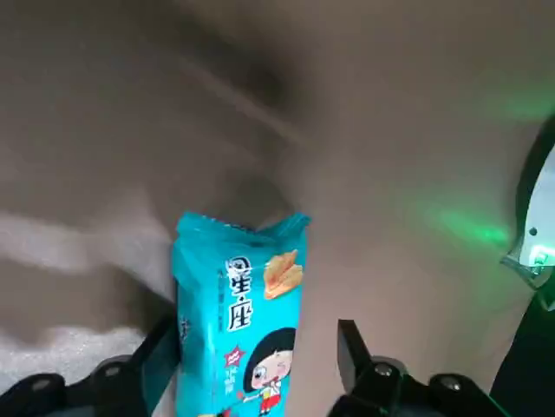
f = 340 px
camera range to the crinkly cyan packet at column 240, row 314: 13.1 cm
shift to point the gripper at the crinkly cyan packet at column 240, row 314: left: 0.6 cm, then up: 1.7 cm
